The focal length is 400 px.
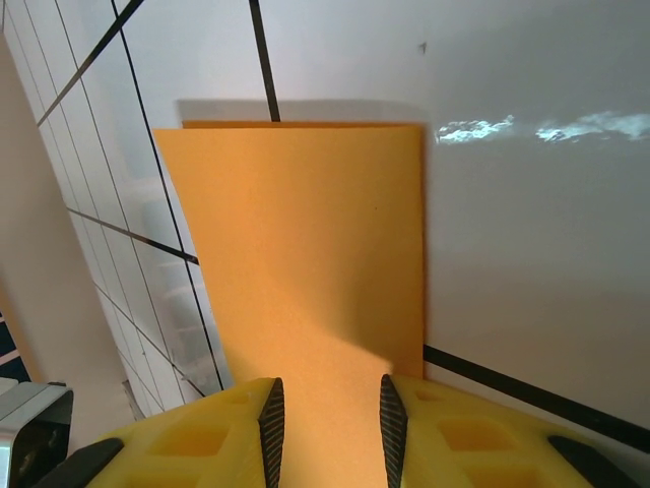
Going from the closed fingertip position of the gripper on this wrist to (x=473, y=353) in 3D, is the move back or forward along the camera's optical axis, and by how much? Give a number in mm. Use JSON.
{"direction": "back", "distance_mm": 19}

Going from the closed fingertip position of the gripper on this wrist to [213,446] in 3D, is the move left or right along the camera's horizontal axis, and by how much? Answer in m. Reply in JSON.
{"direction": "left", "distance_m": 0.021}

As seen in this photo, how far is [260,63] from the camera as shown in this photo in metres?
0.096

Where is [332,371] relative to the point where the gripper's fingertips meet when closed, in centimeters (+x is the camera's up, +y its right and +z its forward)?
(0.0, 0.0, 1.9)

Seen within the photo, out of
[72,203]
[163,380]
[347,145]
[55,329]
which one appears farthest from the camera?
[55,329]

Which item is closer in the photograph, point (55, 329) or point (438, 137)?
point (438, 137)

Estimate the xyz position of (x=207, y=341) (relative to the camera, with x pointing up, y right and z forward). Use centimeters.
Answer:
(-4.7, -6.0, 20.5)

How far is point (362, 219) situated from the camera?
0.083m

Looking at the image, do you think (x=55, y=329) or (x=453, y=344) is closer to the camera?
(x=453, y=344)

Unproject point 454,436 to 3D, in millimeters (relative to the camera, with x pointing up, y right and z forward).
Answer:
(-33, 23, 71)

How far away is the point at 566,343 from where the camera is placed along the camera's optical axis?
0.197 feet

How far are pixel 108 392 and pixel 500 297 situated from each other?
2.449 feet

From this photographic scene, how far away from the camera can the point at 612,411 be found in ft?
0.190

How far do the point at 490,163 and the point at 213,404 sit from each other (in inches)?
2.53

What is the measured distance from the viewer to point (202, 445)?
71mm

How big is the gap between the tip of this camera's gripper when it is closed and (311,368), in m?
0.028

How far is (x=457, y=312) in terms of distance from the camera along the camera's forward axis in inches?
2.93

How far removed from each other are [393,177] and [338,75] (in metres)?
0.023

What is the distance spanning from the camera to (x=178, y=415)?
2.83 inches

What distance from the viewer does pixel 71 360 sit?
61.8 centimetres

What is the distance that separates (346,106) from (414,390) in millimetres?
58

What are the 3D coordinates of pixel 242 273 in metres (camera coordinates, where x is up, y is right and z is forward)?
(-0.009, -0.028, 0.135)

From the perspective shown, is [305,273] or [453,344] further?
[305,273]

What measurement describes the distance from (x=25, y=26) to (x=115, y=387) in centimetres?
54.6

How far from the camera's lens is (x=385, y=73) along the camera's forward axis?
0.070 m

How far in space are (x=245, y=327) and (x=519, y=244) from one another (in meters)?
0.110

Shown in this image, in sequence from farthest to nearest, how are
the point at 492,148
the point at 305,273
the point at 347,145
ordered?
1. the point at 305,273
2. the point at 347,145
3. the point at 492,148
